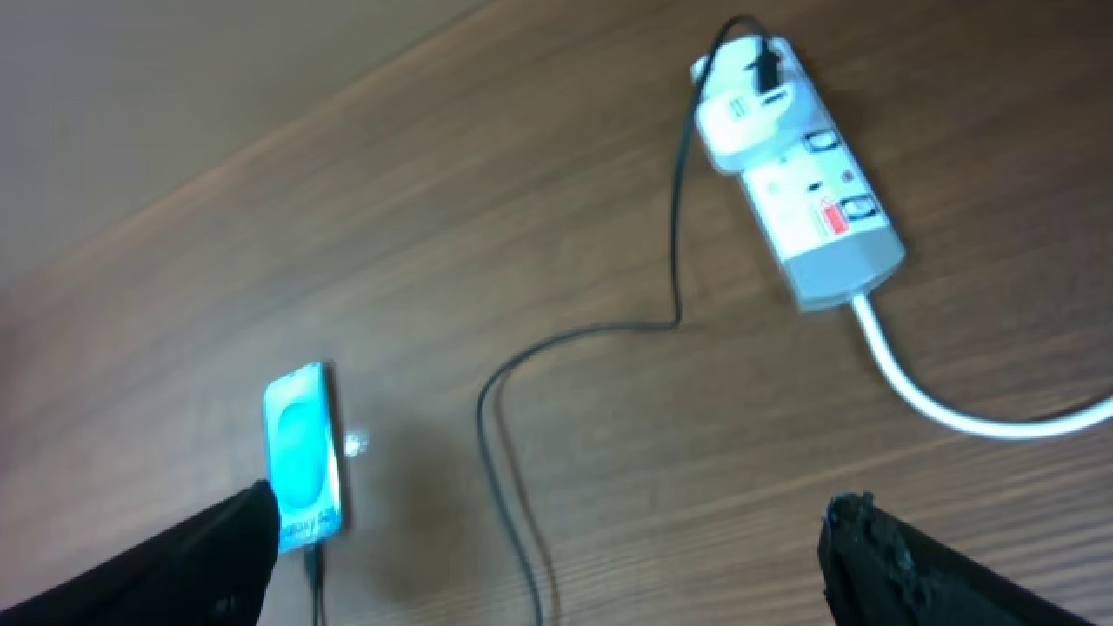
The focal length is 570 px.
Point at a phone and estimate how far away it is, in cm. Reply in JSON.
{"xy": [303, 470], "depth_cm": 46.1}
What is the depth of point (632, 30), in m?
0.493
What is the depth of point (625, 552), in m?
0.357
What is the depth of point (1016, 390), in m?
0.308
